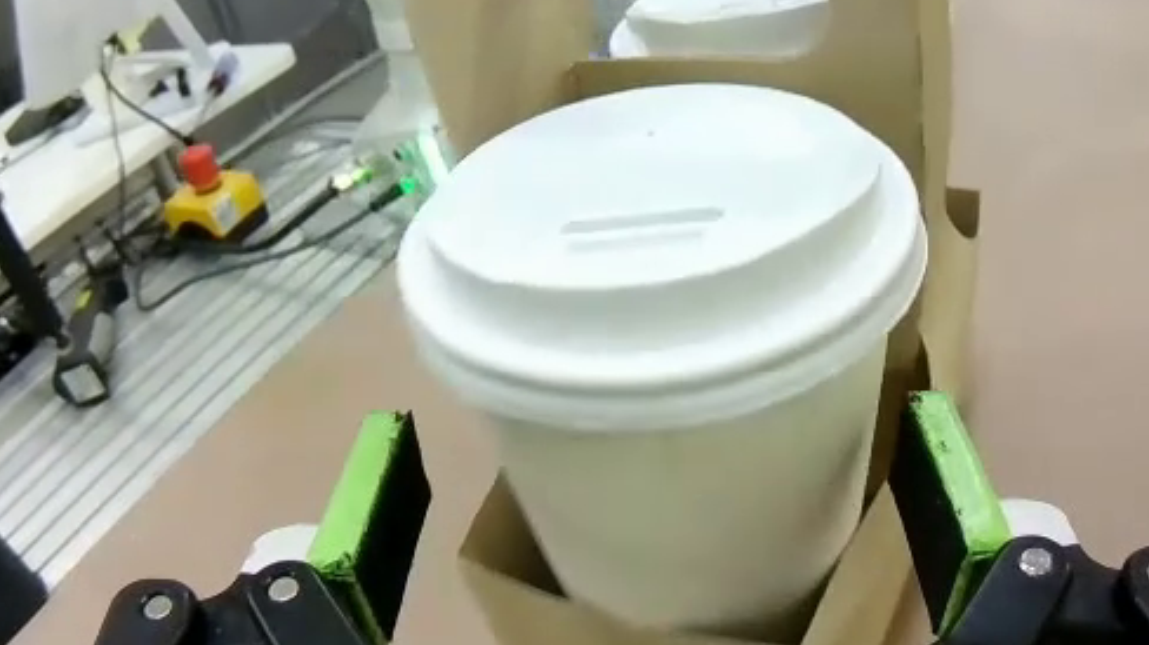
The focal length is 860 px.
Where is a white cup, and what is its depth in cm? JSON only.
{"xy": [662, 278], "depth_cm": 10.9}
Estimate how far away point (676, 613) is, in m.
0.151
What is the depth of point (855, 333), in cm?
11.4
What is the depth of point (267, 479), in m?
0.337
